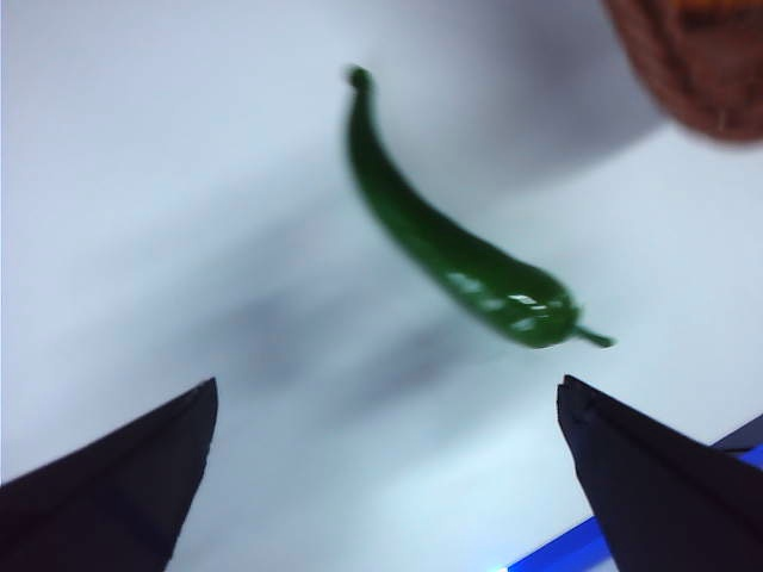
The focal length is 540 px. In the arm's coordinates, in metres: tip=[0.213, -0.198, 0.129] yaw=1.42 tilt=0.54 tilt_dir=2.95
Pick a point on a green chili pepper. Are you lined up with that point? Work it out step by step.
Green chili pepper: pixel (453, 244)
Where the gripper would land: (385, 391)
Offset right in the image ≈ 0.028 m
Offset up in the image ≈ 0.059 m
Image right, in the arm's axes = (cos(yaw), sin(yaw)) = (cos(1.42), sin(1.42)) = (0.150, 0.989)
Image up, in the arm's axes = (-sin(yaw), cos(yaw)) = (-0.989, 0.150)
Move = offset right × image right + offset up × image up = 0.028 × (0.150, 0.989) + 0.059 × (-0.989, 0.150) = (-0.054, 0.037) m
Target = tip + move = (0.213, -0.198) + (-0.054, 0.037) = (0.159, -0.161) m
Length of the move = √((-0.054)² + 0.037²) = 0.065 m
Lined up (within 0.02 m)? 0.065 ≥ 0.02, so no
